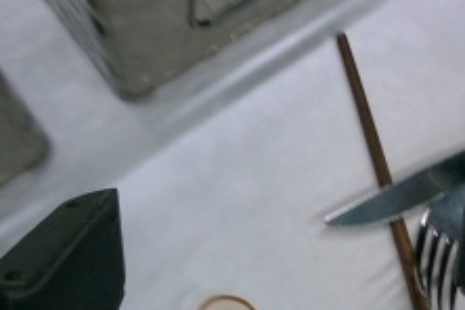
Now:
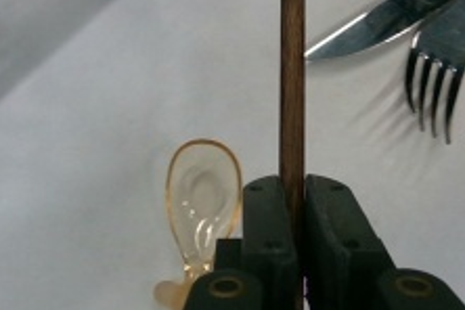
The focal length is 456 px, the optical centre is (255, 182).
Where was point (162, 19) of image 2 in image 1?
[204, 171]
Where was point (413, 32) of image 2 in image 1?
[424, 208]
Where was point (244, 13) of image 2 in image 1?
[276, 174]
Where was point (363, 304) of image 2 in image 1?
out of view
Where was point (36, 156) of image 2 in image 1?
hidden
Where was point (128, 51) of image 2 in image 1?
[170, 196]
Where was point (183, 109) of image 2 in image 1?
[212, 256]
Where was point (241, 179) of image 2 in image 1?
out of view
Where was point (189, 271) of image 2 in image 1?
out of view
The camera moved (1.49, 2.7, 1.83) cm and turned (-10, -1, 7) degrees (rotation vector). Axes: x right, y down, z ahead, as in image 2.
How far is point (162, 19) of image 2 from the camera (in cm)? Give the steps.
In image 1: (204, 171)
Lens distortion: small
With the camera's turn undone = (204, 171) rotated by (10, 1, -7) degrees = (205, 96)
Disparity in y = 96 − 19 = 77 px
Pixels from centre = 96 − 182 = -86 px
Depth = (focal length × move down − pixels from centre × move ahead) ÷ disparity = (456 × 2.7 − (-86) × 1.83) ÷ 77 = (1231.2 − (-157.38)) ÷ 77 = 1388.58 ÷ 77 = 18.0 cm
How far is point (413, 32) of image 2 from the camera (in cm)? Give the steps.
In image 1: (424, 208)
Lens distortion: small
With the camera's turn undone = (424, 208) rotated by (10, 1, -7) degrees = (432, 107)
Disparity in y = 107 − 32 = 75 px
Pixels from centre = 107 − 182 = -75 px
Depth = (focal length × move down − pixels from centre × move ahead) ÷ disparity = (456 × 2.7 − (-75) × 1.83) ÷ 75 = (1231.2 − (-137.25)) ÷ 75 = 1368.45 ÷ 75 = 18.2 cm
